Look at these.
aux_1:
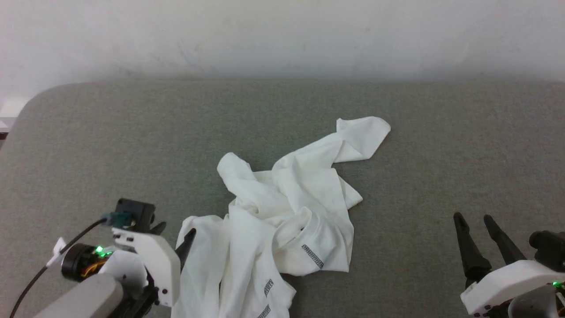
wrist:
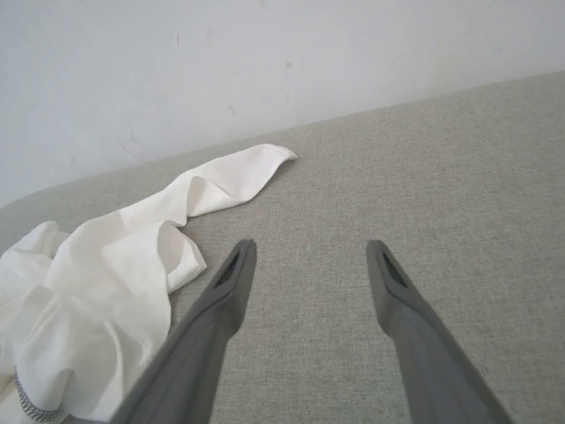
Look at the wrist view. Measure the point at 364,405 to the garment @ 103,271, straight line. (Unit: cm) 21.9
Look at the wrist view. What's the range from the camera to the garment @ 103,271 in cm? 24.7
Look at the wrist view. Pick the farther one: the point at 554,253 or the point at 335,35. point at 335,35
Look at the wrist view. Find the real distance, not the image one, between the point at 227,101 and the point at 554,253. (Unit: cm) 50.0
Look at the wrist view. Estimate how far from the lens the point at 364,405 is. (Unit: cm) 15.3
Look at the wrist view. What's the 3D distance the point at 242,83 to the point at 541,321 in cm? 49.6
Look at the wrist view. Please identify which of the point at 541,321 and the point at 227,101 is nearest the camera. point at 541,321
